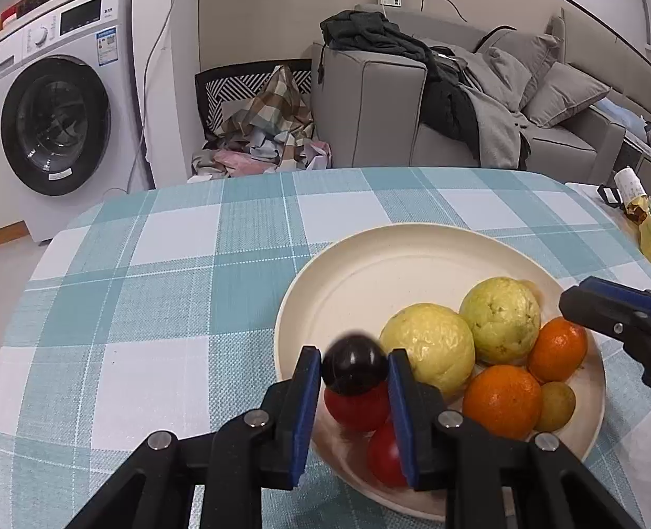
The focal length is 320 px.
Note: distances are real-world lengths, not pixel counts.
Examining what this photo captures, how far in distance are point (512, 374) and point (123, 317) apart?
0.24 metres

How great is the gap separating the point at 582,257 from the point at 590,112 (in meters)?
1.39

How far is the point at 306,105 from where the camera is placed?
135.9 cm

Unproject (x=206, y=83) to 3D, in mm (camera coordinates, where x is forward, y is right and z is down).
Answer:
(1183, -535, -786)

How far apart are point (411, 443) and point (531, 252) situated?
256mm

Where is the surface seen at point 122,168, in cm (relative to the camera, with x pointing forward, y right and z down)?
(87.2, -67.0, -31.5)

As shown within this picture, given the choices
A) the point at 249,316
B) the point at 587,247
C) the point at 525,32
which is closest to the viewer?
the point at 249,316

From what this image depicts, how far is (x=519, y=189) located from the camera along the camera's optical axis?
0.35 m

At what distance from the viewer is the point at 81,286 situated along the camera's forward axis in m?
0.21

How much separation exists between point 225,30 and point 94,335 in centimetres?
144.3

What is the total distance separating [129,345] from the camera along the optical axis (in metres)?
0.18

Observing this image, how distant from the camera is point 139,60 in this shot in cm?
69.9

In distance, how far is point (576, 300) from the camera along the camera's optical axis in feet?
0.42

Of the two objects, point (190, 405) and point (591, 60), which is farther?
point (591, 60)

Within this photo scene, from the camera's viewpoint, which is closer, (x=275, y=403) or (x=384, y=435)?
(x=275, y=403)

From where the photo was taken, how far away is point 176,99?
0.85 metres

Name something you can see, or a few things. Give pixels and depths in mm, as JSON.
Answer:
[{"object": "checked tablecloth", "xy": [163, 280], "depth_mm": 219}, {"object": "grey sofa", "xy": [444, 147], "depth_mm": 876}, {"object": "cream plate", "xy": [415, 264], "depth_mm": 223}, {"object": "dark plum", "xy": [354, 369], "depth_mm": 110}, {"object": "kiwi", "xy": [555, 406], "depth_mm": 121}]

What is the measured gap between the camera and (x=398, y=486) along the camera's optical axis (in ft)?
0.34
